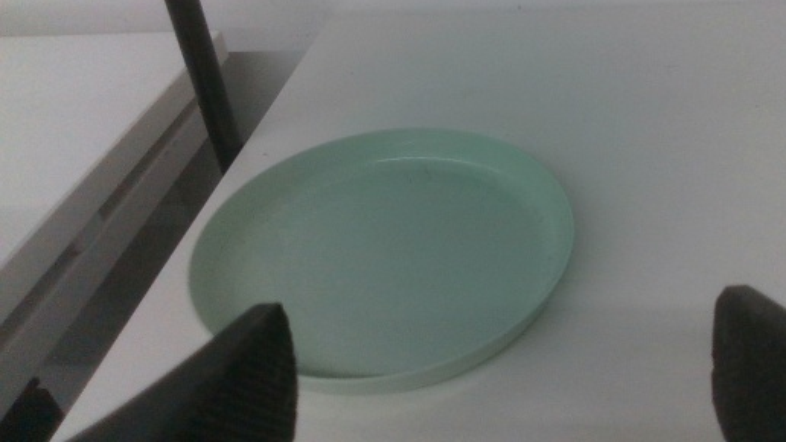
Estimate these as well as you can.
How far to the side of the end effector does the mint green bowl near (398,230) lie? I need to move sideways to line up with the mint green bowl near (398,230), and the move is 51 mm to the left.
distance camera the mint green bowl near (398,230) The distance between the lens and the mint green bowl near (398,230) is 368 mm.
